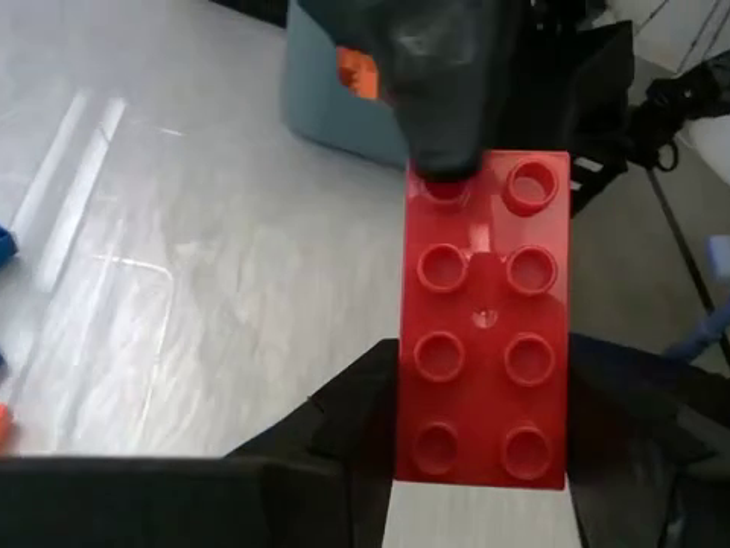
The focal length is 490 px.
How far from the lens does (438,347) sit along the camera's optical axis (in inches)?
3.62

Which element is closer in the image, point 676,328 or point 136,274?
point 136,274

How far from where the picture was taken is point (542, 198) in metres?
0.093

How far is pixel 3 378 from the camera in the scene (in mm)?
294

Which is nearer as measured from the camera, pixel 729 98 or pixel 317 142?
pixel 317 142

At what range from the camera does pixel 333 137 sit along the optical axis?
473 mm

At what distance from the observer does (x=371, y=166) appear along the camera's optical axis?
0.498m

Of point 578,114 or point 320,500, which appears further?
point 578,114

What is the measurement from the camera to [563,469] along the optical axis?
87mm

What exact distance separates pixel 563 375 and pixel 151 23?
1.775 feet

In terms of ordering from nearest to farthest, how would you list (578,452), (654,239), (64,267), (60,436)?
(578,452) → (60,436) → (64,267) → (654,239)

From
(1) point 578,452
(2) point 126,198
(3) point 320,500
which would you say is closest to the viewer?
(3) point 320,500

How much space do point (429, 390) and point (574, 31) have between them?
0.129 metres

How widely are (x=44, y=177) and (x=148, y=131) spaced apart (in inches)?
3.41

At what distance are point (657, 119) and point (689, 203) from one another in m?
2.122

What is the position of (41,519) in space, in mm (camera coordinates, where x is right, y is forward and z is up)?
(-24, 40, -19)

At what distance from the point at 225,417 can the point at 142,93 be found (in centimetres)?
29.4

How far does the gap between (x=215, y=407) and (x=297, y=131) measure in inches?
10.90

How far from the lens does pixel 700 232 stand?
87.72 inches

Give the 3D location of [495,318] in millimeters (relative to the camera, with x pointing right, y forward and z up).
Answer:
(25, 91, -9)

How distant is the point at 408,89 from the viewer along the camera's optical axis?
0.096 m

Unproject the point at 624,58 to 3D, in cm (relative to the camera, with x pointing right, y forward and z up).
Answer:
(8.7, 15.7, 7.2)

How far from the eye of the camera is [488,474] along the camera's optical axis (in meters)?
0.088
